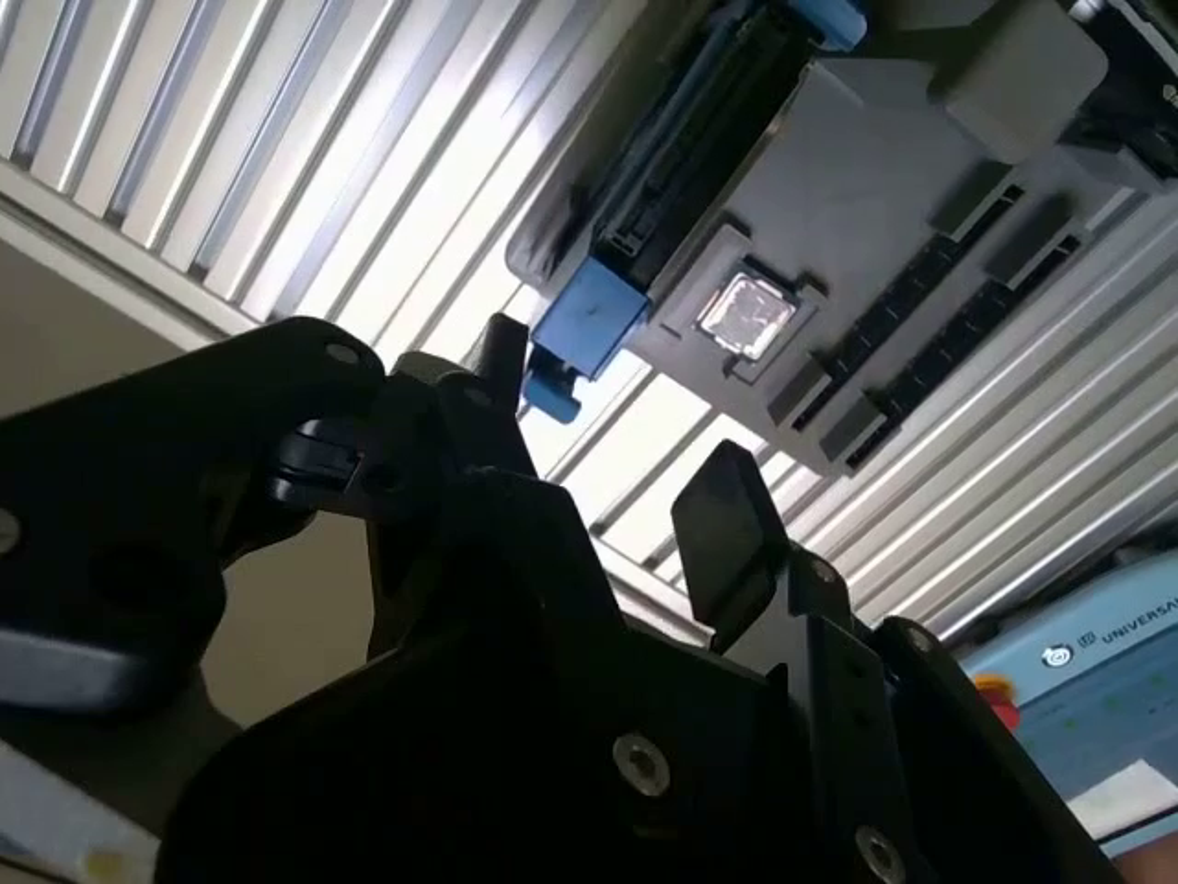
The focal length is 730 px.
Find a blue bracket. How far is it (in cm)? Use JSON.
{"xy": [599, 308], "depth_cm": 18.2}
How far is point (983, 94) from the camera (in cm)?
17.2
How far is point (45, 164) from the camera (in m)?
0.316
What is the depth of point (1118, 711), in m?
0.433
